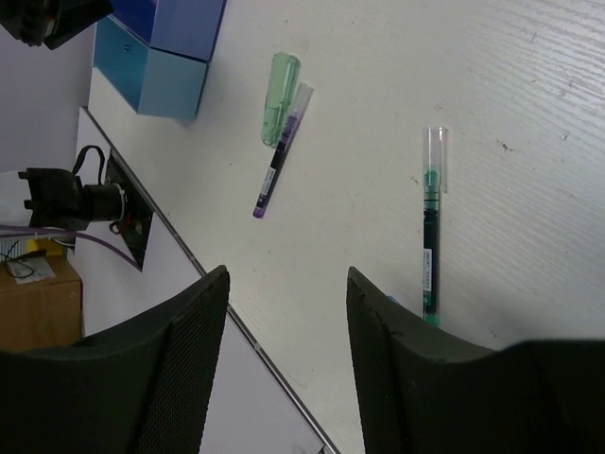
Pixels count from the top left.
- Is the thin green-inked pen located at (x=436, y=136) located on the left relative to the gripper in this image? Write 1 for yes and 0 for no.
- 0
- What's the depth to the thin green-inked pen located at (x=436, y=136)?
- approx. 25.1 centimetres
